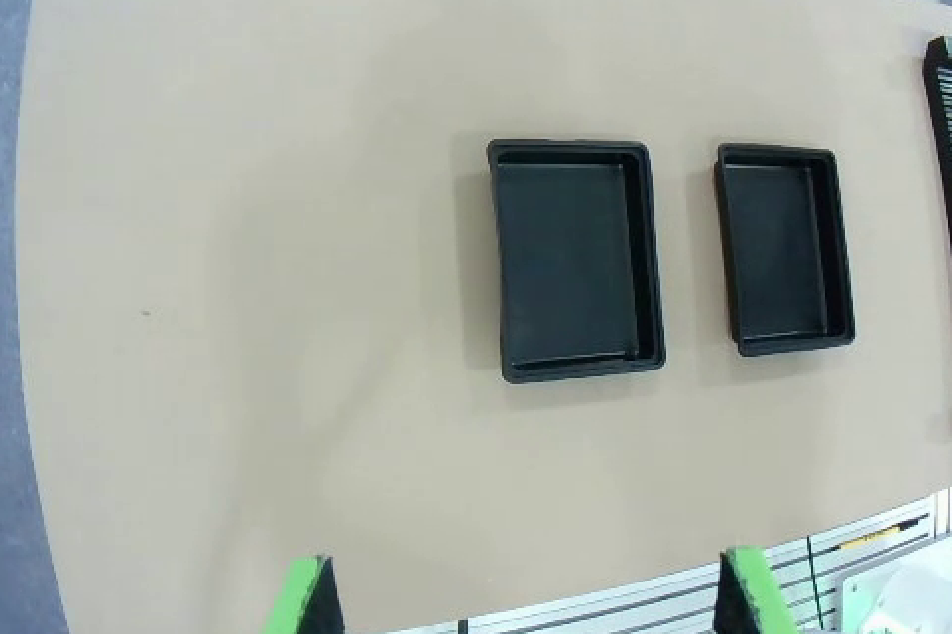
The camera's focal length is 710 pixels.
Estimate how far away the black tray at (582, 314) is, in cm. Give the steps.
Real span ~ 12.8 cm
Edges: (501, 262), (655, 252)
Span in the image = sqrt((655 - 501)**2 + (262 - 252)**2) = 154 px
Distance = focal length * real span / span in the image = 710 * 12.8 / 154 = 59.0 cm
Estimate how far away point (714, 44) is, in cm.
63.0
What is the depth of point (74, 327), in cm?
47.2
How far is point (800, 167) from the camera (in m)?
0.656
